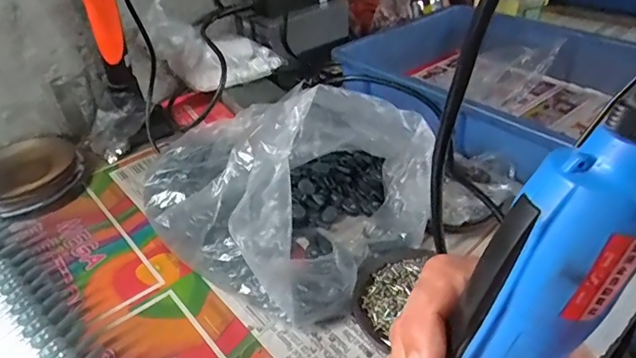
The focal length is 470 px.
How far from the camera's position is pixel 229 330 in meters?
0.38

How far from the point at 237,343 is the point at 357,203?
0.649ft

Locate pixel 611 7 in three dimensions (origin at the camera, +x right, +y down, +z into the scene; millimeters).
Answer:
(634, -370, 1044)

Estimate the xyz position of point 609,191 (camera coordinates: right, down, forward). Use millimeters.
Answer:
(74, 3, 122)

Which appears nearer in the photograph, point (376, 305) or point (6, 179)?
point (376, 305)

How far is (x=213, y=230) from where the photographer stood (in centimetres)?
40.5

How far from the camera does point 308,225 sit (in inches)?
18.80

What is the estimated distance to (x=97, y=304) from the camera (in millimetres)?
410

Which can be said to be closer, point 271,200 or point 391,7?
point 271,200

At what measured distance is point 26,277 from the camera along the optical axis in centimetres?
39.6

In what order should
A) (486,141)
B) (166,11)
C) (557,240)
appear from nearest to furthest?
(557,240)
(486,141)
(166,11)

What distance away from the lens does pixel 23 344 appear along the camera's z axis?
343 mm

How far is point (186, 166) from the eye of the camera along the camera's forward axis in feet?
1.65

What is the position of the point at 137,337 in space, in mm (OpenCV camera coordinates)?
(-148, 129, 380)

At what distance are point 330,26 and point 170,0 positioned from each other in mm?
265

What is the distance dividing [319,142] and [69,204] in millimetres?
294

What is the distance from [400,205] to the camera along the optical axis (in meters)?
0.45

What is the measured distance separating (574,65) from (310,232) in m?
0.53

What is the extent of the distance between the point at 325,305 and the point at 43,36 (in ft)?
1.59

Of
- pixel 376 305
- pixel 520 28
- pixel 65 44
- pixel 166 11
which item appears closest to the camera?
pixel 376 305

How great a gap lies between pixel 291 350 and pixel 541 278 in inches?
10.53

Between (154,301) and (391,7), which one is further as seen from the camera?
(391,7)

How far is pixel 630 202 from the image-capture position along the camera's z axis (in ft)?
0.40
